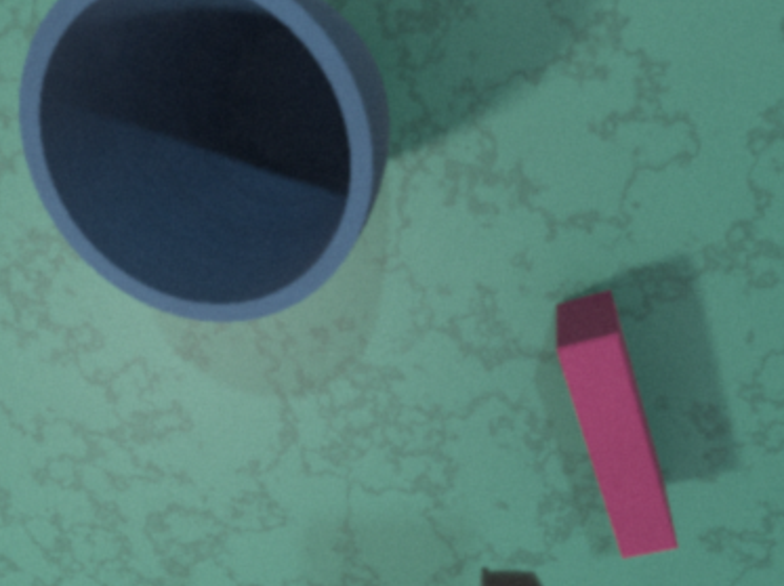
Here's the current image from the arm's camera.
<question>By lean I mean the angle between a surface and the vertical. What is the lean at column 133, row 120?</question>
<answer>10 degrees</answer>
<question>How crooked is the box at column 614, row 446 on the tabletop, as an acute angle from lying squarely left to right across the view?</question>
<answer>69 degrees</answer>
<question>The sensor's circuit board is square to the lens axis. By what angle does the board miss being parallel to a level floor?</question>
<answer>23 degrees</answer>
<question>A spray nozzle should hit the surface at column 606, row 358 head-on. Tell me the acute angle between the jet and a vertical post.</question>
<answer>0 degrees</answer>
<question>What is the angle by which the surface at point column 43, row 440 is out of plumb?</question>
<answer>90 degrees</answer>
